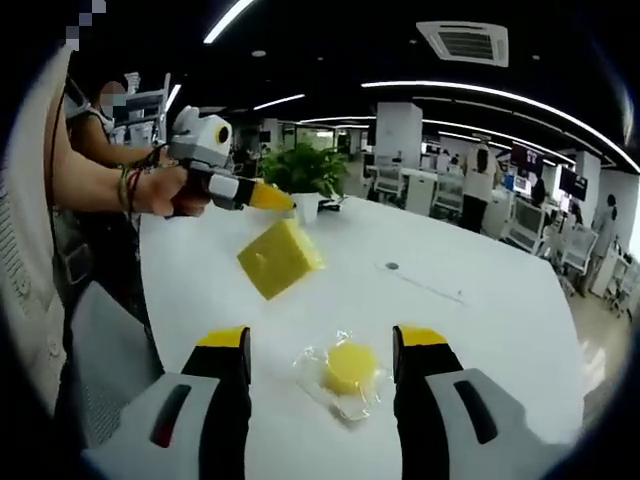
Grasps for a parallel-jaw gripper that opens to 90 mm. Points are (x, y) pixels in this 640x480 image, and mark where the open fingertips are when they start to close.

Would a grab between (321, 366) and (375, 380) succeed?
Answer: Yes

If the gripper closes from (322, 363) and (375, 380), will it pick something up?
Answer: Yes

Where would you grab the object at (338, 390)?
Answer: [[320, 366], [376, 377]]

